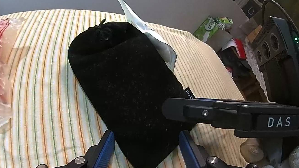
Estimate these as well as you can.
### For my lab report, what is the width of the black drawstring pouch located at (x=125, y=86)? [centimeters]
8.7 centimeters

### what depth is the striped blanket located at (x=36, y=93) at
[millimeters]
109 millimeters

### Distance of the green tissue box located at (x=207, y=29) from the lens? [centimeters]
70.2 centimeters

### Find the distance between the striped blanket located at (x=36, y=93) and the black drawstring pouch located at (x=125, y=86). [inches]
3.7 inches

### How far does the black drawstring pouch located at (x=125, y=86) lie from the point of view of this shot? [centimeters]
13.1 centimeters

